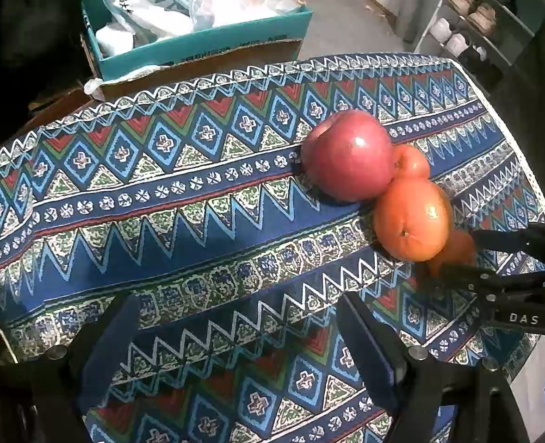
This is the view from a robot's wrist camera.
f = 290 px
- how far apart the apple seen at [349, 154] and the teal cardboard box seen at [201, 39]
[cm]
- Approximately 28.2 centimetres.
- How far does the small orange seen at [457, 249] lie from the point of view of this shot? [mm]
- It's about 198 millimetres away.
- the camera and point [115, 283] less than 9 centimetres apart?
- No
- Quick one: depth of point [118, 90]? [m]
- Looks like 0.316 metres.
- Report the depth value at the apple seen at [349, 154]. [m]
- The apple seen at [349, 154] sits about 0.180 metres away.
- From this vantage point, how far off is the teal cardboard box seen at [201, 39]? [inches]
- 12.5 inches, roughly.
